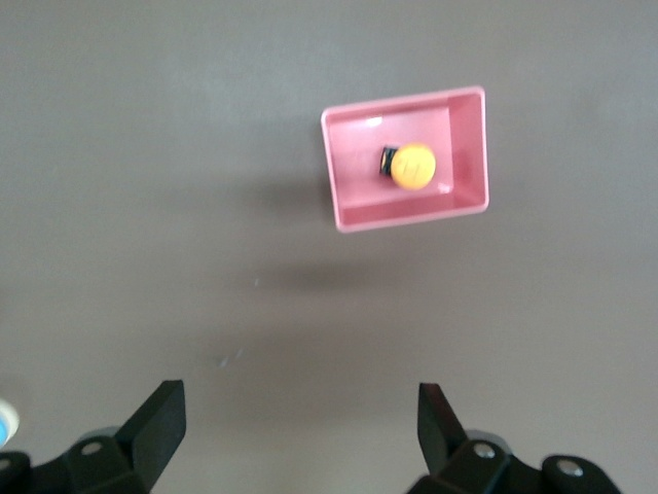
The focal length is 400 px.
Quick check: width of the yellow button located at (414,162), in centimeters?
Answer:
approximately 3.9 cm
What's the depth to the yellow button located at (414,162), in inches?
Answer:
approximately 13.6 in
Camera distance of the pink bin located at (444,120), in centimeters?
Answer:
approximately 41.4 cm
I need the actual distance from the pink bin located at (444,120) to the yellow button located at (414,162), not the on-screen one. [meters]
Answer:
approximately 0.100 m
